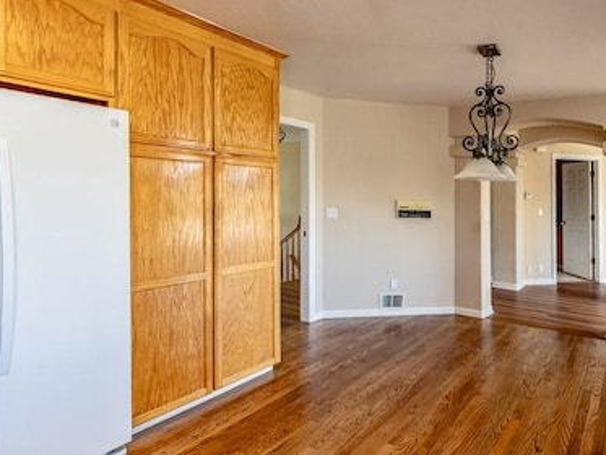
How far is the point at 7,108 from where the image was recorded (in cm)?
209

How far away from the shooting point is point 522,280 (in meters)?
7.32

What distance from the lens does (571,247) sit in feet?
27.9

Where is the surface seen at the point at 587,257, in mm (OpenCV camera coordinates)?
(5134, 539, 7932)

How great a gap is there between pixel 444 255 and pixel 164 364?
365cm

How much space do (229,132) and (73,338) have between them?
1.59m

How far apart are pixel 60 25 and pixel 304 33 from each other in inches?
55.5

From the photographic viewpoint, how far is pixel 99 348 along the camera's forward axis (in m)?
2.37

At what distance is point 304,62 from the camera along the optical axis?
3.93 m

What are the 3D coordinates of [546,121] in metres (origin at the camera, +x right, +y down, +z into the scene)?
(2.52, -1.10, 4.66)

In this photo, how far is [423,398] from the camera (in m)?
3.07

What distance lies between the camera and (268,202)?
3.59 m

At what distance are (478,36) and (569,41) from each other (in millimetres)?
624

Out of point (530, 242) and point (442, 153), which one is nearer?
point (442, 153)

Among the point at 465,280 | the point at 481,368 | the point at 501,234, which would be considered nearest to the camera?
the point at 481,368

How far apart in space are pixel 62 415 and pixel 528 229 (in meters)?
7.21

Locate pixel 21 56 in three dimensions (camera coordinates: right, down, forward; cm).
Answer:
(-118, -72, 228)

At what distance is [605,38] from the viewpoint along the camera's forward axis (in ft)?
9.54

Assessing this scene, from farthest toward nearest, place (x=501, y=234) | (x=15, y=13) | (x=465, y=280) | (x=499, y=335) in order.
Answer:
(x=501, y=234) → (x=465, y=280) → (x=499, y=335) → (x=15, y=13)

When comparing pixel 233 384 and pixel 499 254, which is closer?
pixel 233 384

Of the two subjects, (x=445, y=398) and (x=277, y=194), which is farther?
(x=277, y=194)

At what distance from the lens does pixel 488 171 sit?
3301 millimetres

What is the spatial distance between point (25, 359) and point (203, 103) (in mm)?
1720
